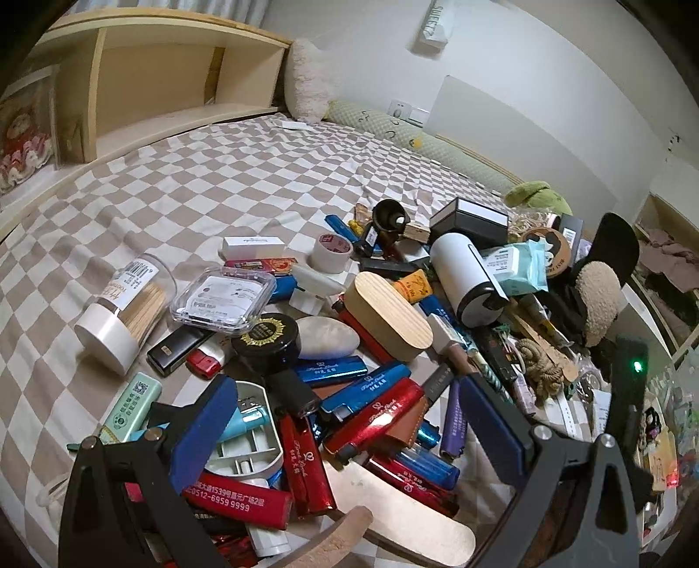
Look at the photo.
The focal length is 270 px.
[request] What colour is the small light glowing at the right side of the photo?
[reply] Green
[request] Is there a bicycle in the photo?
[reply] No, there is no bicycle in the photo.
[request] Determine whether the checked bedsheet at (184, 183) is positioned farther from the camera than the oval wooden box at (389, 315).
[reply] yes
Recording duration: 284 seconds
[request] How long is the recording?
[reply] 284 seconds
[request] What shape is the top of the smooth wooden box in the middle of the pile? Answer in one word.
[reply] Oval
